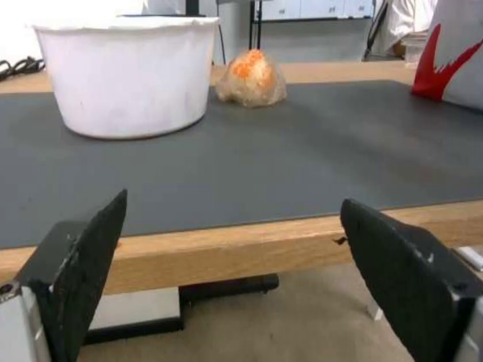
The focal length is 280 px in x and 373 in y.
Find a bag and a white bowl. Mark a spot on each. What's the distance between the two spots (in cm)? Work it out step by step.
Bag: at (452, 69), depth ≈ 42.3 cm
White bowl: at (130, 76), depth ≈ 29.0 cm
Difference across the image ≈ 45.6 cm
Depth difference = 42.3 - 29.0 = 13.3 cm
Total distance = sqrt(difference across the image^2 + depth difference^2) = sqrt(45.6^2 + 13.3^2) = 47.5 cm
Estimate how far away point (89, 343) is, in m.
1.078
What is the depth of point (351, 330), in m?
1.133
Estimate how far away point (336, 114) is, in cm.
40.8
